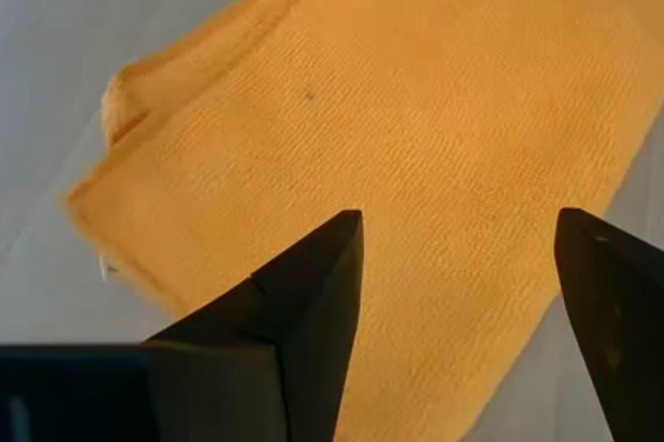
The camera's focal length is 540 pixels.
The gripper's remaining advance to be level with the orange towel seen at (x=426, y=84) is 10.9 cm.
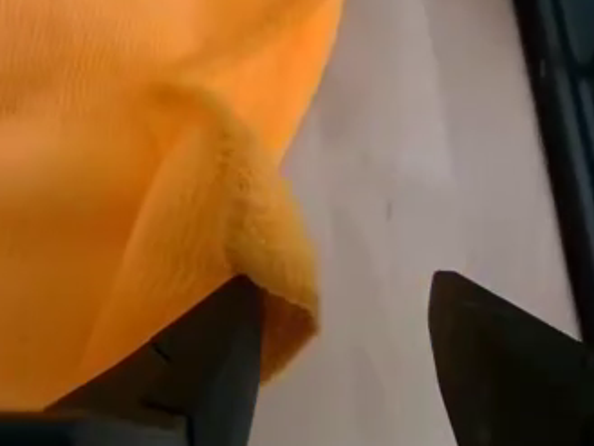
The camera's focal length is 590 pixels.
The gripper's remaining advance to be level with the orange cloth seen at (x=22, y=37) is 3.4 cm.
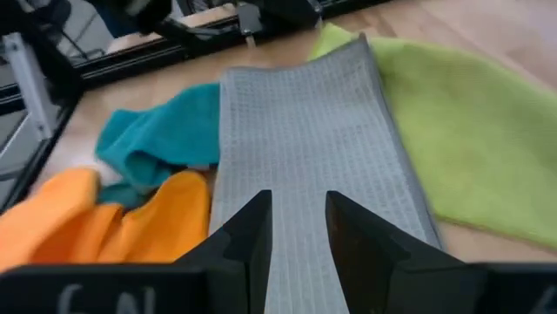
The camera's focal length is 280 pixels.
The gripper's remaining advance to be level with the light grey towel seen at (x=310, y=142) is 17.3 cm.
